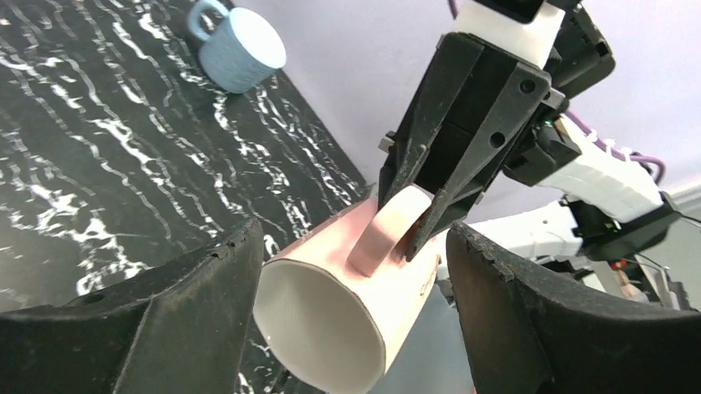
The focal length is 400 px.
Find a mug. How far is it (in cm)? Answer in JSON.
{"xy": [241, 55], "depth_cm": 54.0}
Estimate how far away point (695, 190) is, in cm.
70.1
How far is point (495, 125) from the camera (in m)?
0.216
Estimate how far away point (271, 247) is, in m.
0.519
